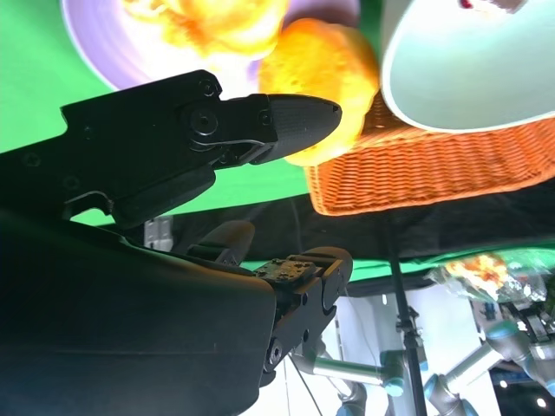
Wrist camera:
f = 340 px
From the viewpoint of this photo, pixel <394, 282> is 0.839 m away.
The vector from pixel <492, 34> to pixel <495, 296> has a length of 0.782 m.
Going straight from pixel <15, 85> to pixel <271, 219> covers 0.694 m.
Measured in 3D, the distance from pixel <506, 104> to pixel <88, 88> is 0.351 m.
From the lens, pixel <495, 296> is about 0.847 m away.
The distance from the camera to pixel <492, 34> comes out to 0.265 m.
From the lens, pixel <88, 88> is about 0.296 m away.
